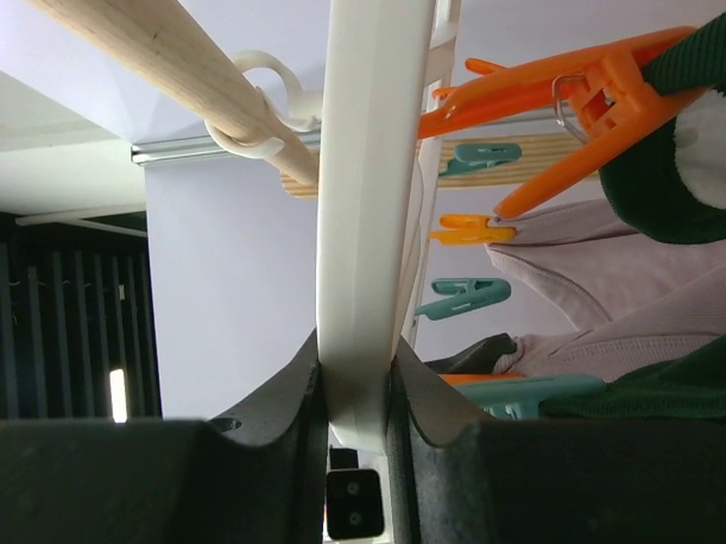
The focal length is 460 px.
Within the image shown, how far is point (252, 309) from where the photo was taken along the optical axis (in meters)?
0.817

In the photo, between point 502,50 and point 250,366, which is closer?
point 502,50

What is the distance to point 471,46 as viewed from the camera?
59.1 centimetres

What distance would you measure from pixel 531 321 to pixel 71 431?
0.828 m

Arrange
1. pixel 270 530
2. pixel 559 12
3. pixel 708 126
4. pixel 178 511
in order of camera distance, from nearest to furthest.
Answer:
1. pixel 178 511
2. pixel 270 530
3. pixel 708 126
4. pixel 559 12

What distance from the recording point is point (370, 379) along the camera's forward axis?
0.351ft

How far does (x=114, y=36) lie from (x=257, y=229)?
2.323 feet

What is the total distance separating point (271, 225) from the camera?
0.813 m

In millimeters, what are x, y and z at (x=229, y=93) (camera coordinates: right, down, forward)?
(-52, -69, 177)

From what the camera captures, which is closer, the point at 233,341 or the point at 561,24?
the point at 561,24

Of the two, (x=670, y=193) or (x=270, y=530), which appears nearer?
(x=270, y=530)

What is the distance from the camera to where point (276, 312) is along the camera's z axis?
0.814m

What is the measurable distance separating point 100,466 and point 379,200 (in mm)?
67

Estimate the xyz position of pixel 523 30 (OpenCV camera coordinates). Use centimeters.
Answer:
(19.8, -29.9, 55.9)

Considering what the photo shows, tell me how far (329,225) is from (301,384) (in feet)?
0.104

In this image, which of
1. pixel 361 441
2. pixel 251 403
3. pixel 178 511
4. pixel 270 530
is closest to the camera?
pixel 178 511

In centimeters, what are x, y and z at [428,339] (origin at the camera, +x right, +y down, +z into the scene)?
(11.6, 11.9, 82.2)

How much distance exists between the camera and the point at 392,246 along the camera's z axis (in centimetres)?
9.3

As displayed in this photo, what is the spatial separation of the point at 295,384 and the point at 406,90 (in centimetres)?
5.9

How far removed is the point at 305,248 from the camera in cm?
81.0

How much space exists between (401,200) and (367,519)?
0.274 meters

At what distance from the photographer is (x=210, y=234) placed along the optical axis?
821 millimetres

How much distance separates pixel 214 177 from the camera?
2.701 feet
